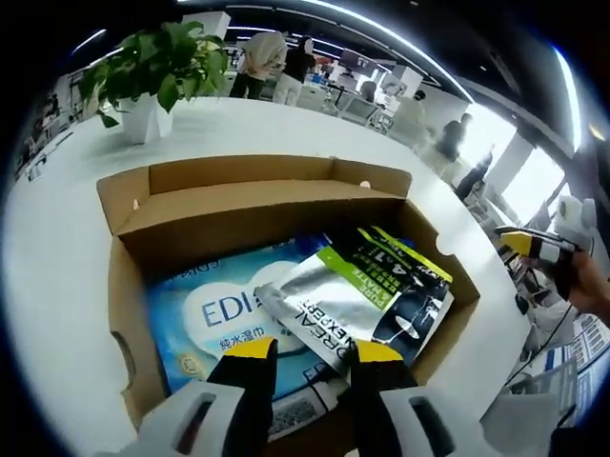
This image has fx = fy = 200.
Of the two, the spot at pixel (x=325, y=179) and the spot at pixel (x=393, y=320), the farther is the spot at pixel (x=325, y=179).
The estimated depth of the spot at pixel (x=390, y=130) from the camera is 227.3 centimetres.
The estimated depth of the spot at pixel (x=299, y=303) from the camera is 13.9 centimetres.
The spot at pixel (x=196, y=225) is at a depth of 11.7 centimetres.
